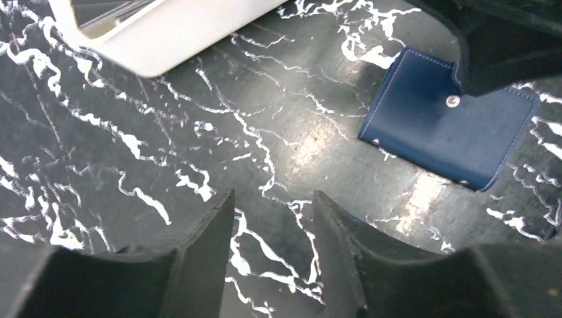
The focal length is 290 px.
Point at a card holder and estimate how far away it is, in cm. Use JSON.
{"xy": [451, 132], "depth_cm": 21.6}
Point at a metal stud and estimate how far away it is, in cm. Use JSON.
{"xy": [453, 99], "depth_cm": 21.6}
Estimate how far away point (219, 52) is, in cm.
28.1
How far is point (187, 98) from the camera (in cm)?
28.3
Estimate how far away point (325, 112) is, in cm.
25.5
